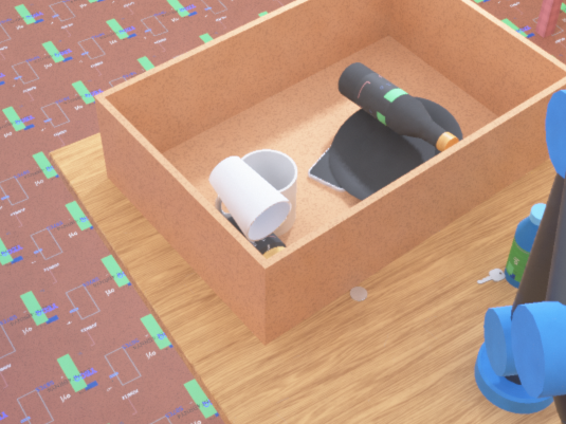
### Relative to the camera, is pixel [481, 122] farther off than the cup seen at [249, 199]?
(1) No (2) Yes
2

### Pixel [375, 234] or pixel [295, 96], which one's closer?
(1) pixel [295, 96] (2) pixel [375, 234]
2

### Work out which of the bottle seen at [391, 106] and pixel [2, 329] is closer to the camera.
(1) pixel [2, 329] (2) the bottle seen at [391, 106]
2

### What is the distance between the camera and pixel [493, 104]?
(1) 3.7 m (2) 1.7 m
2

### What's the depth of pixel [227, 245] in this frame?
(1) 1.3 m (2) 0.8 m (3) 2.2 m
1

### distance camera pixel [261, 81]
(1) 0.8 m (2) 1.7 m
2

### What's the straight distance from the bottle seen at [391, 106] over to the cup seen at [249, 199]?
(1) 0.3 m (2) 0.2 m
1

